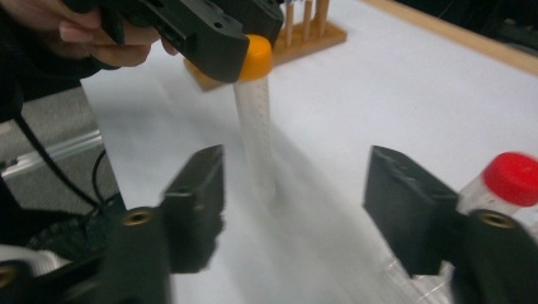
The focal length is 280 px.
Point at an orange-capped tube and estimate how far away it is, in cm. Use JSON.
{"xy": [251, 88], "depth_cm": 12.1}
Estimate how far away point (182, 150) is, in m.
0.286
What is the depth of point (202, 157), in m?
0.091
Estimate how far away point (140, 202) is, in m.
0.246
